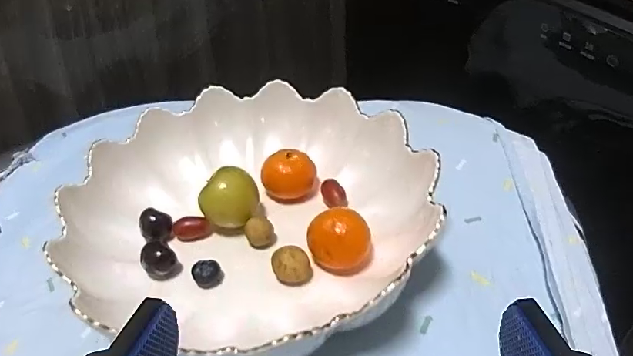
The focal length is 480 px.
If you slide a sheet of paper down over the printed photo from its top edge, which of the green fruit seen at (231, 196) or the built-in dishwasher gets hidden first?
the built-in dishwasher

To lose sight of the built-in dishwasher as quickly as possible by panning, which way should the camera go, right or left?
left

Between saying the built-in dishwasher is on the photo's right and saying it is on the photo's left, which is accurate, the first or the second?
the first

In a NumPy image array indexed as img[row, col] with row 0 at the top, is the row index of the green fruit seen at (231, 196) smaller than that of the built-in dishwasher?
no

